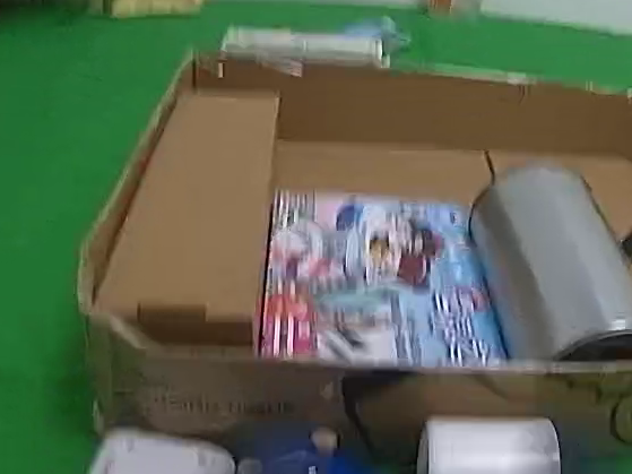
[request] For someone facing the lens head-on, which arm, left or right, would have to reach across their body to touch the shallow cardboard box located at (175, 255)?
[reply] left
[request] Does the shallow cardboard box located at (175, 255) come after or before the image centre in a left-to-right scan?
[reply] before
